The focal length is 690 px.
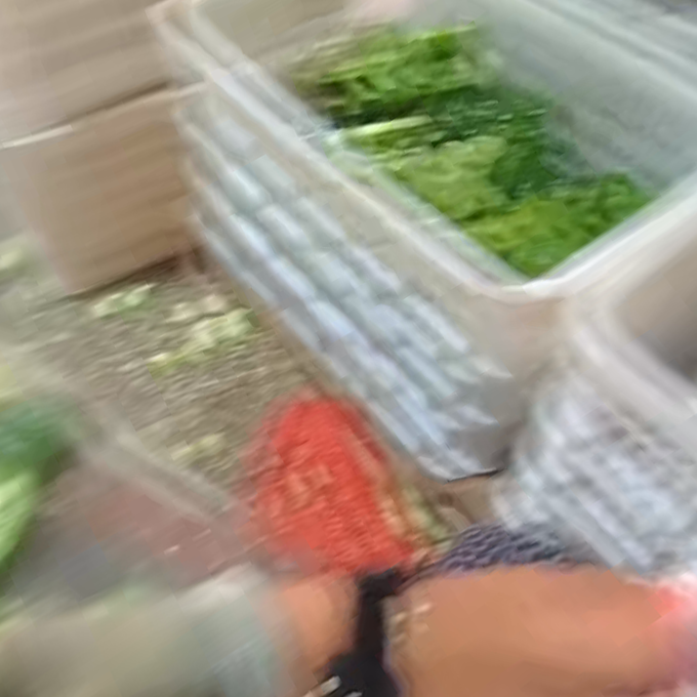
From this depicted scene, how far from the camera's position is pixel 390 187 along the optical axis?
0.549 meters

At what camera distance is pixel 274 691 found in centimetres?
24.6

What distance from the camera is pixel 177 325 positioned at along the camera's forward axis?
3.323 ft

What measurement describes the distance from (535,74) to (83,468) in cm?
64.9

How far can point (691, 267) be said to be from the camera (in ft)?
2.470

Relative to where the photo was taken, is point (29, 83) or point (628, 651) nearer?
point (628, 651)

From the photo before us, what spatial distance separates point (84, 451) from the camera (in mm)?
536

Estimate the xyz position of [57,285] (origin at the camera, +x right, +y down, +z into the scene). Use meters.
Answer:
(-0.443, -0.097, 1.048)

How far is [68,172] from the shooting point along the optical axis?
85.5 cm

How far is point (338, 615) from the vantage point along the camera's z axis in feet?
0.859

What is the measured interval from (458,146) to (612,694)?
645mm

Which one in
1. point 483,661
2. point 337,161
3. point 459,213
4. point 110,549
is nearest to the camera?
point 483,661

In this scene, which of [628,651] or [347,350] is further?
[347,350]

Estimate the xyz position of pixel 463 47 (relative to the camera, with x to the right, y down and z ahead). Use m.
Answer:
(0.145, -0.377, 0.838)

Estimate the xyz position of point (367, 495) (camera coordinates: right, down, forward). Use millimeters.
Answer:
(22, 172, 821)

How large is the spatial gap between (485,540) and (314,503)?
47.7cm

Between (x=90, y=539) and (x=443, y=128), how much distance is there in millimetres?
593

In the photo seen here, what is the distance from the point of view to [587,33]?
2.375 feet

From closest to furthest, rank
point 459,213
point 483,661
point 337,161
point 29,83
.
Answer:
1. point 483,661
2. point 337,161
3. point 459,213
4. point 29,83

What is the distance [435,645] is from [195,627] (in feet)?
0.318

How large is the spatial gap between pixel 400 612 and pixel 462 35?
758mm

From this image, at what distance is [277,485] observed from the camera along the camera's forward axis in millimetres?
857

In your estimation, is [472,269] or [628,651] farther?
[472,269]
